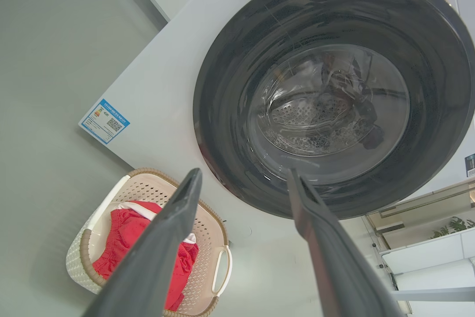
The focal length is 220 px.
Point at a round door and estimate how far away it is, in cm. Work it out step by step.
Position in the image: (221, 97)
Edges: (193, 109), (473, 109)
Apparent size = 473 − 193 = 280 px
True size ≈ 44.7 cm
Distance = focal length × true size ÷ apparent size = 220 × 44.7 ÷ 280 = 35.1 cm
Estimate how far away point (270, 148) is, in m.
0.471
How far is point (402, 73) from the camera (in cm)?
32.3
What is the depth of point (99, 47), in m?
0.638
